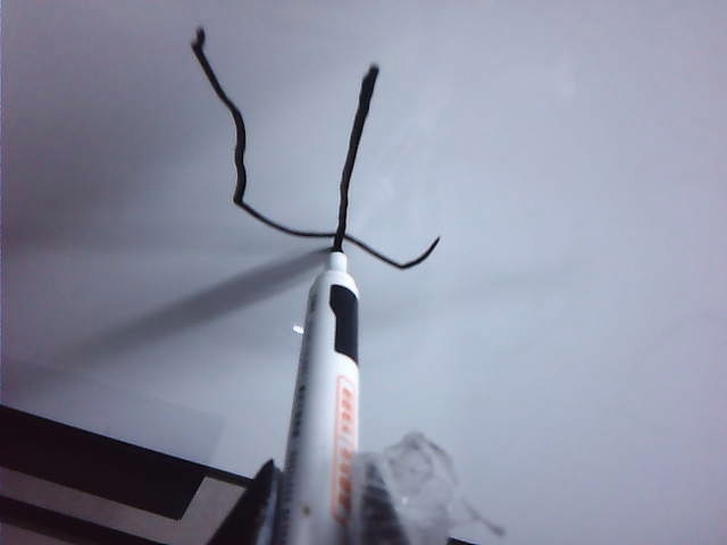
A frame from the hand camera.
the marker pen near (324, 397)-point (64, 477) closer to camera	marker pen near (324, 397)
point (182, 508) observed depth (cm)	35
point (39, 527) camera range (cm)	33
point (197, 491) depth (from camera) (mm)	352
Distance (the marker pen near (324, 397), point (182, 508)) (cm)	29
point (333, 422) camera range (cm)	11
